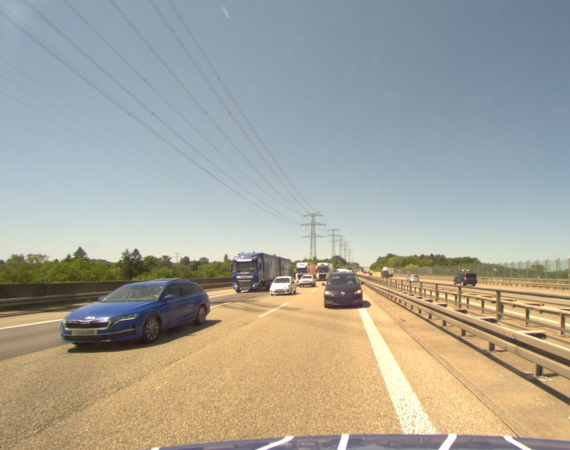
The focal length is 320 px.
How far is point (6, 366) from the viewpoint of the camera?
23.5 ft

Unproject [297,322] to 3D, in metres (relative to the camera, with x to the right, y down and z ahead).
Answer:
(0.48, 3.36, 10.70)

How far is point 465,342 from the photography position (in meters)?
5.59

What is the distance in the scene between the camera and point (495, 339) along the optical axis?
12.1 feet

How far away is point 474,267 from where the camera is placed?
53281 millimetres

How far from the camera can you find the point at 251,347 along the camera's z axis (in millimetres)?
7378

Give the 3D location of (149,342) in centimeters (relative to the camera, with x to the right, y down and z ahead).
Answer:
(-310, 281, 786)

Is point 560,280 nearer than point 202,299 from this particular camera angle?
No

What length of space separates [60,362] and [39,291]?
49.6 feet

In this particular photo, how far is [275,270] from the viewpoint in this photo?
37.6 meters

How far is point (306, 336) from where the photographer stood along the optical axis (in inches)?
324

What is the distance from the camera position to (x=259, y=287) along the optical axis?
1215 inches

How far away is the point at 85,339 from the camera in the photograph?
7.20m

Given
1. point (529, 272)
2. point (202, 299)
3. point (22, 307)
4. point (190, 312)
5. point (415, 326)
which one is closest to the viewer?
point (415, 326)

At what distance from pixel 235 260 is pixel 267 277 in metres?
4.22

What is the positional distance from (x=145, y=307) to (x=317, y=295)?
16.9m

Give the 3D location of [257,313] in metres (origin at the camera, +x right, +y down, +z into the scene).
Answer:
(-1.13, 3.89, 13.92)

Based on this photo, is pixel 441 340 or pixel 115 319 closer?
pixel 441 340

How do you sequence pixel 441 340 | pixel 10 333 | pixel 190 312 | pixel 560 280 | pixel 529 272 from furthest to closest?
pixel 529 272, pixel 560 280, pixel 10 333, pixel 190 312, pixel 441 340

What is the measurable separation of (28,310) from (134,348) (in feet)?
47.0

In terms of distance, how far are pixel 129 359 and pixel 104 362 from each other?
42cm

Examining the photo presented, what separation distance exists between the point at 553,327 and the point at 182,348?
10337 millimetres
